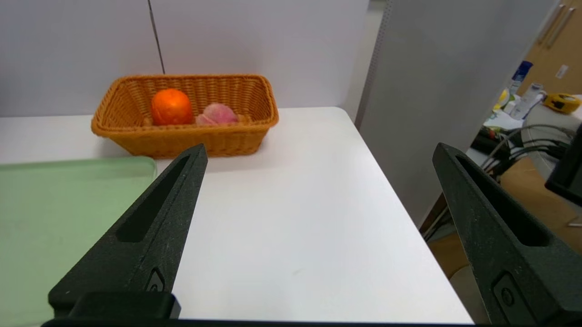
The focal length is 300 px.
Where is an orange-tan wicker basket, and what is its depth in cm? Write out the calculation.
Location: (182, 136)
Opposite edges: (92, 117), (278, 115)
Size in pixels = √((278 - 92)² + (117 - 115)²) = 186 px
Physical size ≈ 28.7 cm
Distance from the camera = focal length × physical size / size in pixels = 300 × 28.7 / 186 = 46.3 cm
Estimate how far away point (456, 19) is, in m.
0.648
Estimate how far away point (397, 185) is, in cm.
100.5
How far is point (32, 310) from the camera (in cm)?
32.3
